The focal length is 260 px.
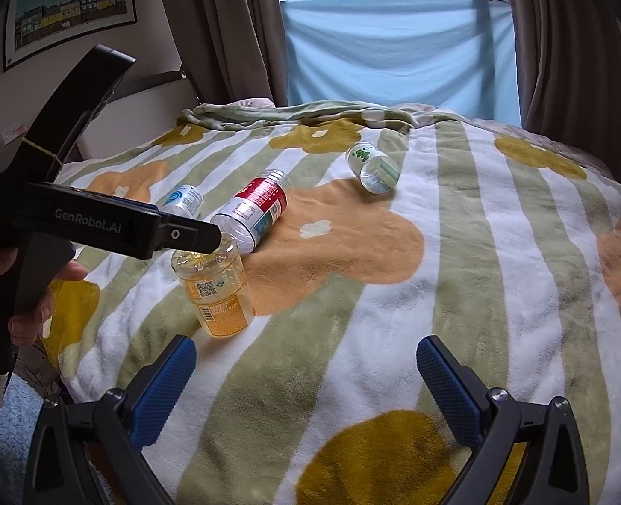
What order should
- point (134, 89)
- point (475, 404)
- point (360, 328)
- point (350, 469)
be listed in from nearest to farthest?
point (475, 404), point (350, 469), point (360, 328), point (134, 89)

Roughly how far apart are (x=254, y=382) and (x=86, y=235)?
0.150 metres

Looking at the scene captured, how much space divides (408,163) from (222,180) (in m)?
0.377

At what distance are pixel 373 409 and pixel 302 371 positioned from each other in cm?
5.9

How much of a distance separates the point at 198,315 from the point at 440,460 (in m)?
0.224

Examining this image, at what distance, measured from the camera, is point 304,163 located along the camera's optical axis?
51.4 centimetres

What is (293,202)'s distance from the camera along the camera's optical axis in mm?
401

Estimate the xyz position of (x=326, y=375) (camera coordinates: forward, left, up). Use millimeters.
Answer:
(172, -12, -87)

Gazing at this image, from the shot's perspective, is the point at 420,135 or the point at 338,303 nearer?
the point at 338,303

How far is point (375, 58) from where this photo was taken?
891mm

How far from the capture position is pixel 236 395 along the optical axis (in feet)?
0.557

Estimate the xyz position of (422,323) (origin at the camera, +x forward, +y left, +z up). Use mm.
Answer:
(196, -92, -57)

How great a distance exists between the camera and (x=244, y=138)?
2.310 feet

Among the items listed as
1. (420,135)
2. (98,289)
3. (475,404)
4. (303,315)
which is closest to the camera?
(475,404)

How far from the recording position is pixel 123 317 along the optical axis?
0.809 ft

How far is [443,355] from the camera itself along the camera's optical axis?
3.65 inches

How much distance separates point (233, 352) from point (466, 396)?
18.4 centimetres

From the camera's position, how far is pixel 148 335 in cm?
22.6

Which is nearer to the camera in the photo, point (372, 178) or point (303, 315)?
point (303, 315)

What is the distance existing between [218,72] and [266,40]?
296 mm

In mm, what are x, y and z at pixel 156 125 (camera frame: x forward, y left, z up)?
(933, 685, 577)

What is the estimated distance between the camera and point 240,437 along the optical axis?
0.149m

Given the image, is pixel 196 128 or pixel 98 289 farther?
pixel 196 128
